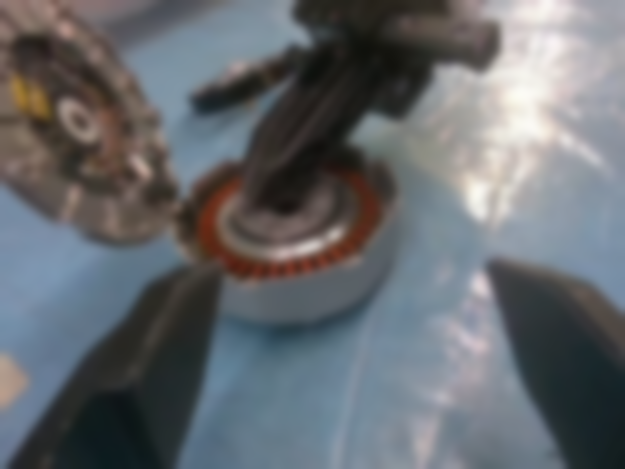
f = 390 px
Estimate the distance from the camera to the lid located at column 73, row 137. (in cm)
about 11.2 cm
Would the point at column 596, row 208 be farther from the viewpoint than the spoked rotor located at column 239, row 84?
nope
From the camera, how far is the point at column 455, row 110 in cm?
about 23.8 cm
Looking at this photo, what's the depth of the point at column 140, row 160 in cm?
about 13.8 cm
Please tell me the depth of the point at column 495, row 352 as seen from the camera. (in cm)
about 12.0 cm
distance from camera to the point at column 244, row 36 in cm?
about 41.0 cm
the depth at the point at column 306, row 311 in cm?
about 12.5 cm
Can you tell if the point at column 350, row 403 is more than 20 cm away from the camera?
nope
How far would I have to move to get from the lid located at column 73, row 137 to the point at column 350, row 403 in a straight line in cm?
about 11.4 cm
